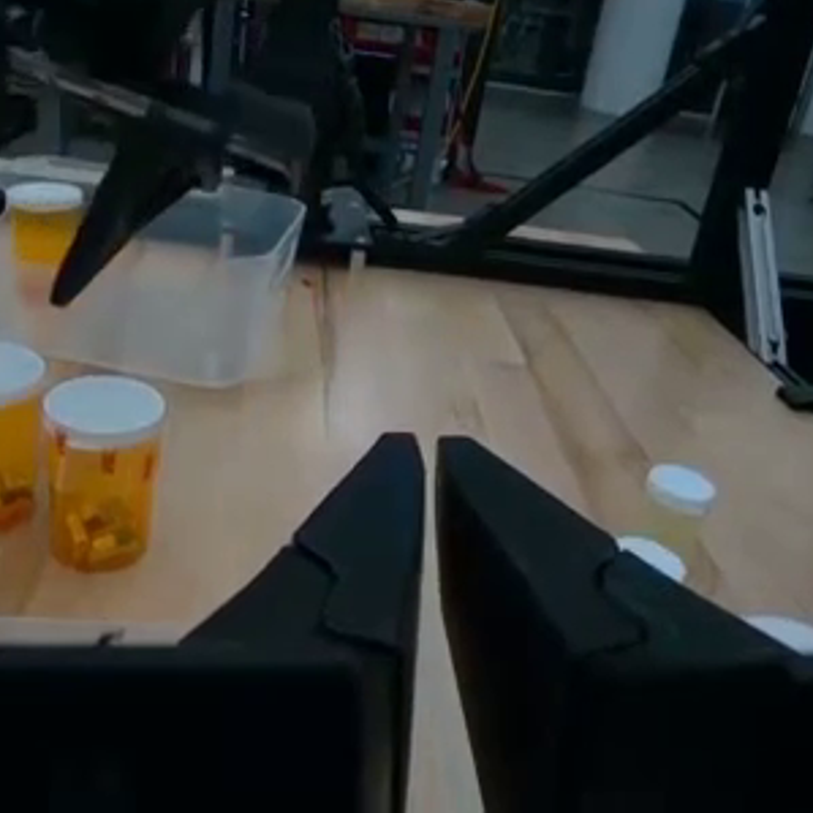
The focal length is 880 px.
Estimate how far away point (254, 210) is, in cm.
59.3
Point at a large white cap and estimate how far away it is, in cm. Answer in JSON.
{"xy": [683, 488], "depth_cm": 35.9}
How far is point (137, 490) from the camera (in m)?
0.348
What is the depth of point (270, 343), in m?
0.576
